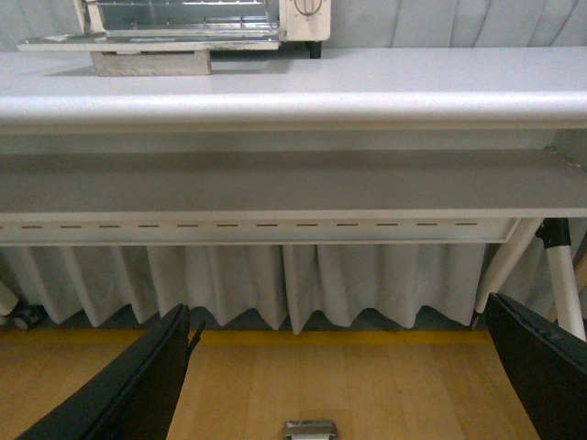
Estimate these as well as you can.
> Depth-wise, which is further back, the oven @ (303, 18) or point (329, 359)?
point (329, 359)
